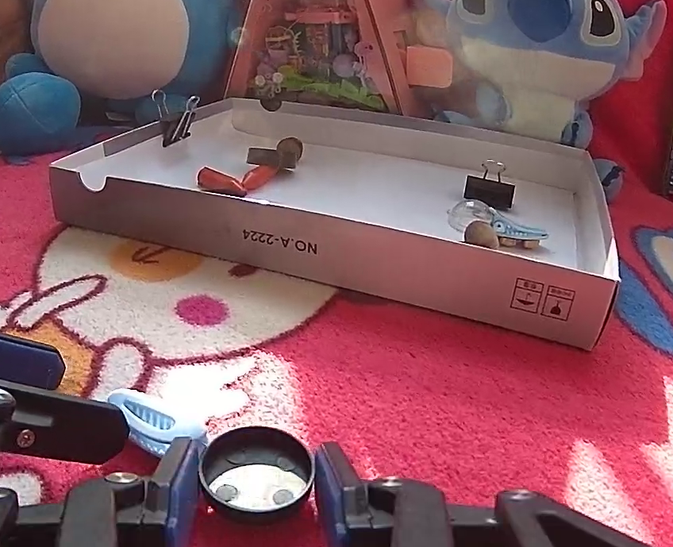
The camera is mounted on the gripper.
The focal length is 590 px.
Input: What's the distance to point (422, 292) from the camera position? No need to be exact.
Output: 25 centimeters
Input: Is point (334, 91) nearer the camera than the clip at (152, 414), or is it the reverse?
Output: the clip at (152, 414)
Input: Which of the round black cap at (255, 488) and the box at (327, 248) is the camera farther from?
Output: the box
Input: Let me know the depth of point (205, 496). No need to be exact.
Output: 14 centimeters
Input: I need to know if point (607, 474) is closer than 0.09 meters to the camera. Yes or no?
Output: no
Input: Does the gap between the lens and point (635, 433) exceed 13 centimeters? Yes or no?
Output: yes
